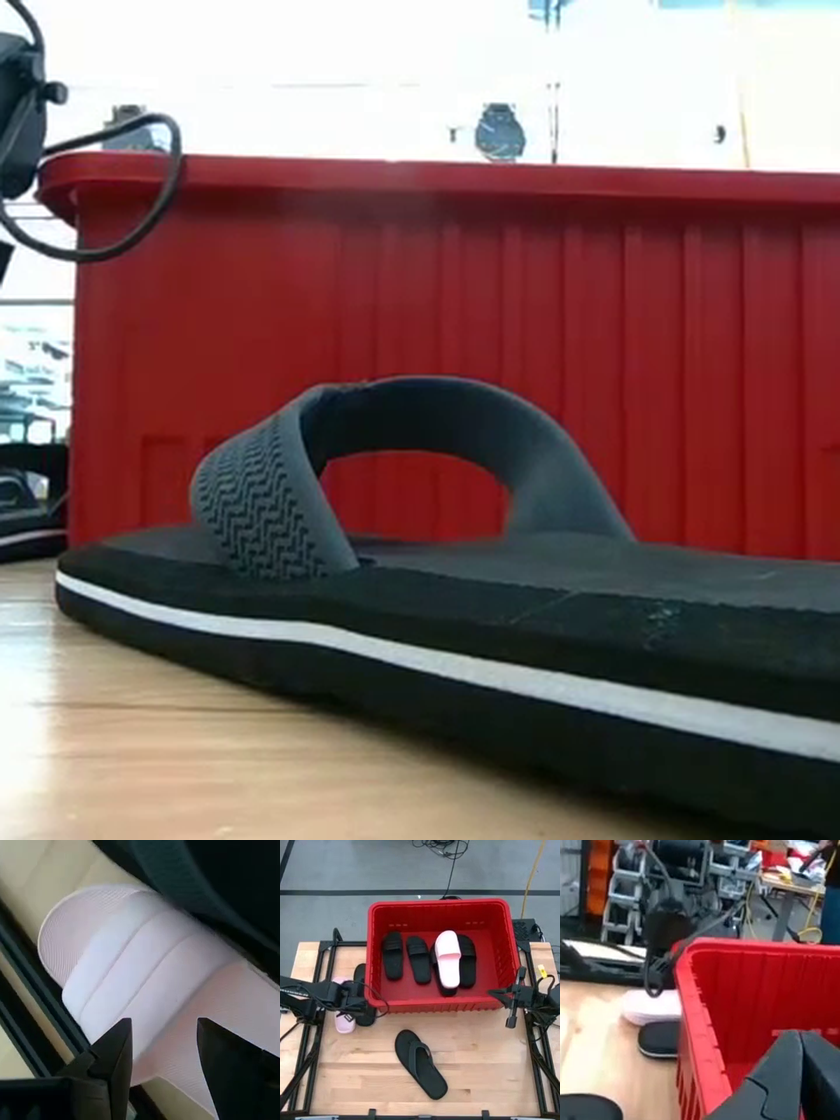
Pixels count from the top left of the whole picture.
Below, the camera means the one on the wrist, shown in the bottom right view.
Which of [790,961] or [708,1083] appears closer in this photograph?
[708,1083]

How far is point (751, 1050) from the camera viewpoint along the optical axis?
57.4 cm

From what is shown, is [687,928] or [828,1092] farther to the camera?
[687,928]

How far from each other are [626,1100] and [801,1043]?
462 millimetres

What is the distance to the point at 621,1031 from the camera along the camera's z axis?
2.097 ft

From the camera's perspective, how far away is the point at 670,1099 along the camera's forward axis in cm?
52.7

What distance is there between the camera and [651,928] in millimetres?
506

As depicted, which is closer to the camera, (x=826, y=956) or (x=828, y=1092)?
(x=828, y=1092)

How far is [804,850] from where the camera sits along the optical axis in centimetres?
271.0

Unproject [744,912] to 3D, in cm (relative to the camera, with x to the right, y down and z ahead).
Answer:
(28.2, -41.3, 234.4)

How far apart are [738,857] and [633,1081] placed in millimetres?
1868

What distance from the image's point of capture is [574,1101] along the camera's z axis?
0.486 m

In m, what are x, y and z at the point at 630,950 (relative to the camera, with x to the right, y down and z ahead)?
(-0.148, -0.064, 0.878)

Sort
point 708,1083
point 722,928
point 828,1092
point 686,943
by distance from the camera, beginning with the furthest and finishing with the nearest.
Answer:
point 722,928 → point 686,943 → point 708,1083 → point 828,1092

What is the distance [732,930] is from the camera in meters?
0.593

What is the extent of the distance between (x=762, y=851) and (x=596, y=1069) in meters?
2.142

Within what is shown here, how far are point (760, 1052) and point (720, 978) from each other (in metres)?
0.148

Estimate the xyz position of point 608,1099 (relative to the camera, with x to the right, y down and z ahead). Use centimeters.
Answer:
(-11.1, 14.8, 49.7)

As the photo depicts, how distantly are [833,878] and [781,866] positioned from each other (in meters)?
0.575

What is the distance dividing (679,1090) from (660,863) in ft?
0.975

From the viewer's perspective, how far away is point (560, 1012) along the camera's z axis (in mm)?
658

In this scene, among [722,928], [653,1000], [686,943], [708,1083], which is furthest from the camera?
[653,1000]

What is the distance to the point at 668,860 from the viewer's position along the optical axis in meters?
0.522
